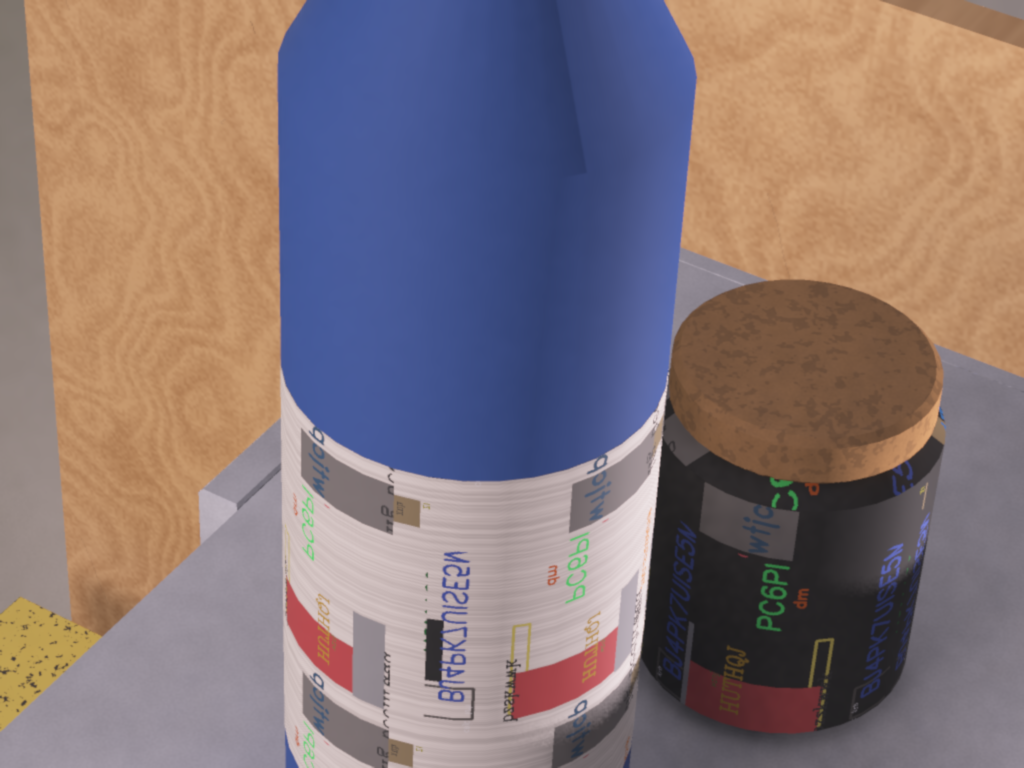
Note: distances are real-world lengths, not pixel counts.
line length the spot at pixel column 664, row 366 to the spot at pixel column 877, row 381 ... 111 millimetres
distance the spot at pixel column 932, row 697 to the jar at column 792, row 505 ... 101 millimetres
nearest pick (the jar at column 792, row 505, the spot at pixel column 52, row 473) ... The jar at column 792, row 505
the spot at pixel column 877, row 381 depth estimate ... 718 millimetres
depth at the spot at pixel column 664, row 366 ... 624 millimetres
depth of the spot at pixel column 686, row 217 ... 1229 millimetres
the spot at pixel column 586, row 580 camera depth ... 634 millimetres
